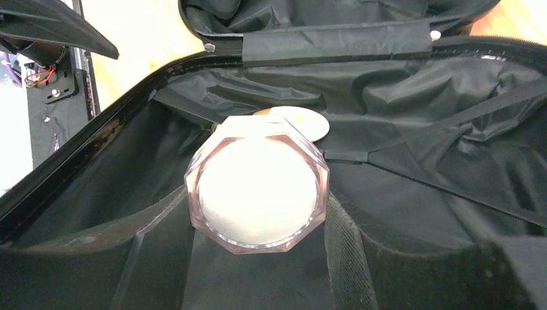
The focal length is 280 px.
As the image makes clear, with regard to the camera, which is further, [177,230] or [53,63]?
[53,63]

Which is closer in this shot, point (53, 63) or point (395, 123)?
point (395, 123)

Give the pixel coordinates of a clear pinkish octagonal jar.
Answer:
(258, 190)

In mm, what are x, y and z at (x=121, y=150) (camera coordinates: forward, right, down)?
(278, -151, -3)

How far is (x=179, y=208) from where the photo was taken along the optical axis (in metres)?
0.111

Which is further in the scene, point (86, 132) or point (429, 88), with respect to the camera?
point (429, 88)

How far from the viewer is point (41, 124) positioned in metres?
0.512

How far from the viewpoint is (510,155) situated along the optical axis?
0.306 metres

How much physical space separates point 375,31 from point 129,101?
291 mm

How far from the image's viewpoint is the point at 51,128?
1.660 ft

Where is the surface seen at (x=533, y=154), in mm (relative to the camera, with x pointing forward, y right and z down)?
(293, 279, 1)

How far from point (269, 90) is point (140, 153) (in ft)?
0.582

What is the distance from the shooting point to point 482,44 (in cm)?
30.2

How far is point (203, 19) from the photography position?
1.354 ft

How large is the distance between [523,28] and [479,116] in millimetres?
213

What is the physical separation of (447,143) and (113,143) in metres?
0.365

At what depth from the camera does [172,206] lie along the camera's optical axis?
107 mm

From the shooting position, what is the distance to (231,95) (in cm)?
36.9
